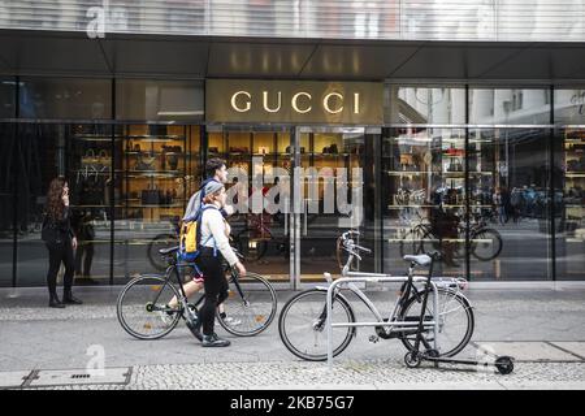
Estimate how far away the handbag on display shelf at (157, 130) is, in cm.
1244.5
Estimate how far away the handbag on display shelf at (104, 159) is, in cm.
1243.0
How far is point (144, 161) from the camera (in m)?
12.547
